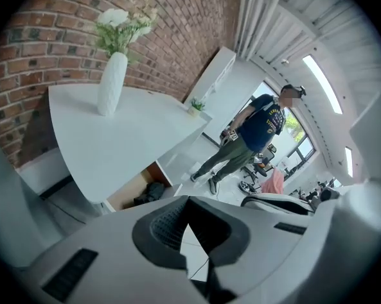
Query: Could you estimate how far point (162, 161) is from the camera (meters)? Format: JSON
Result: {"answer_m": 1.162}
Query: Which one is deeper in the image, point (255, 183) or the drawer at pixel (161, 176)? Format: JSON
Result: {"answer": "point (255, 183)"}
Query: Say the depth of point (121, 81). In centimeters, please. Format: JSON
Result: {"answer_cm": 22.3}
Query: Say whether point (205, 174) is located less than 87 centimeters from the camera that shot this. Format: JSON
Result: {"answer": false}
